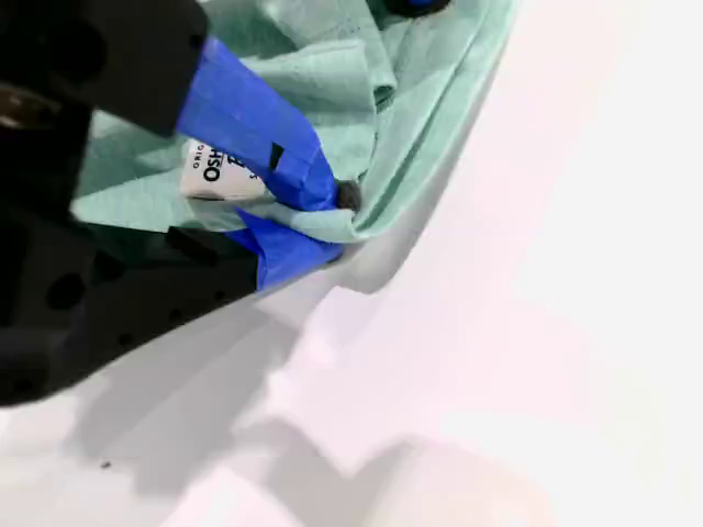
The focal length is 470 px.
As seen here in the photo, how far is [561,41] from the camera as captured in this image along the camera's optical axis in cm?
11.9

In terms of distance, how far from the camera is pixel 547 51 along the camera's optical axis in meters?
0.120

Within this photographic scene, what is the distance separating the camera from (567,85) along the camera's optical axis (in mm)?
118

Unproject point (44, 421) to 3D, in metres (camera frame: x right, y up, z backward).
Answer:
(-0.093, -0.052, -0.136)

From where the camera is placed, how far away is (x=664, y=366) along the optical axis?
0.100 metres

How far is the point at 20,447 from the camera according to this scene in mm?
136

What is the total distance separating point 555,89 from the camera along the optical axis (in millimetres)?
118

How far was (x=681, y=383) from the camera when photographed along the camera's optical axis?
0.098m

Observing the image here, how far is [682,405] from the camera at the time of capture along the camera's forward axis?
9.7cm

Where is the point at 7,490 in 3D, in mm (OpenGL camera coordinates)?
(-102, -72, -134)

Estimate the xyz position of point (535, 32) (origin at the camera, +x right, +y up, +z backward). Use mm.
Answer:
(40, 61, -121)

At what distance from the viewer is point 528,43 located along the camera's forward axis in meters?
0.121
